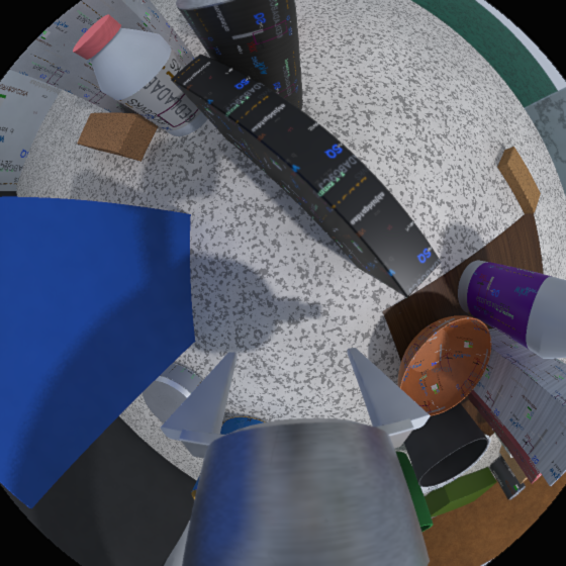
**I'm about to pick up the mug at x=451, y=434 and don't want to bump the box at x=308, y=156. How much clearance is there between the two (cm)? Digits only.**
19

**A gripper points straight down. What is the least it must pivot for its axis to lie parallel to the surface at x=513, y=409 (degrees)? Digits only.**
0

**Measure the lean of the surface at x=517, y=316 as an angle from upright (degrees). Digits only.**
0

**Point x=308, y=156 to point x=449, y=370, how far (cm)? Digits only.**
23

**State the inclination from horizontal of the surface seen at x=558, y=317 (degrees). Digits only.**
64

